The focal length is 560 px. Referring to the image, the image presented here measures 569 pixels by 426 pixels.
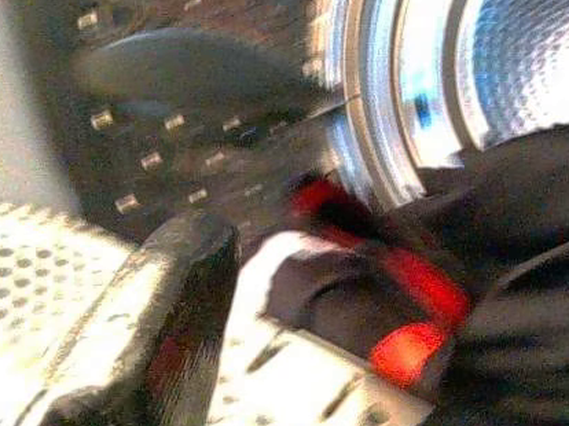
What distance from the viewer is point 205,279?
7.7 centimetres

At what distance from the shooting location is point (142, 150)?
39.6 cm

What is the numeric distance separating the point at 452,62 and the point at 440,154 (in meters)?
0.10

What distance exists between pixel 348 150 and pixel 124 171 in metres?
0.27

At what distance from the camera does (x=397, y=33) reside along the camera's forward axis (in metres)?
0.56

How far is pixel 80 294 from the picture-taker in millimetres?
190

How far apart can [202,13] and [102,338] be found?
18.99 inches

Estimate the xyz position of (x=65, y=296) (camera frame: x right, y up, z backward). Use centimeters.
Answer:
(-7.1, -2.7, -18.8)

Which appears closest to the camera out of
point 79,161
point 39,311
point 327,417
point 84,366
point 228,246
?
point 84,366

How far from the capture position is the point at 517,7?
531mm

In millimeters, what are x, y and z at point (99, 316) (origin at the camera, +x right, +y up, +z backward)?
(-21, -12, -65)

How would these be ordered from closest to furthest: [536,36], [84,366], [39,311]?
[84,366]
[39,311]
[536,36]

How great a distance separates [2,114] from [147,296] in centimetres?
27.3

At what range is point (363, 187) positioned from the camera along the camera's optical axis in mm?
590

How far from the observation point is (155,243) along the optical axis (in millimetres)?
78

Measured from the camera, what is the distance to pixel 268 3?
21.53 inches

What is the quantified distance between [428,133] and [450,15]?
120mm

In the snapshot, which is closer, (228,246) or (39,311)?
(228,246)

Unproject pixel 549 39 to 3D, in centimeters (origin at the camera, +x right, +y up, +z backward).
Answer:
(25.9, 17.1, -52.6)

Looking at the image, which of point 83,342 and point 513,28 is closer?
point 83,342

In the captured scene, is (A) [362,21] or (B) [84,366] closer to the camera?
(B) [84,366]

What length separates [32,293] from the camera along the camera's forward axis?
0.19 meters
